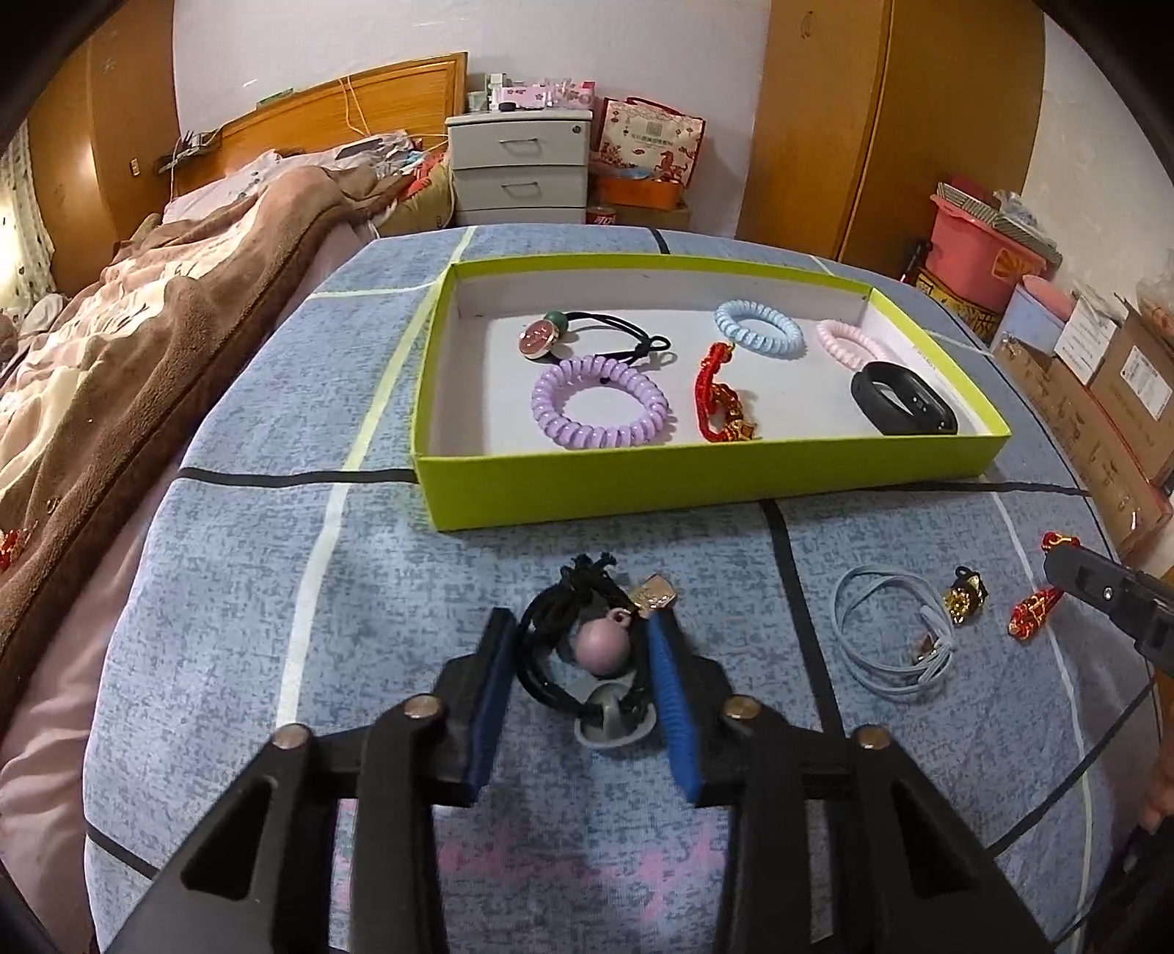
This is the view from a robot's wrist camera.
toward the red charm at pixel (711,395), the camera-relative depth direction for the pink bead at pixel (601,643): farther
Along the image's vertical axis, the red charm is displaced from the pink bead in this direction: up.
The red charm is placed, relative to the lime-green box at pixel (486,468), to the right in this shot.
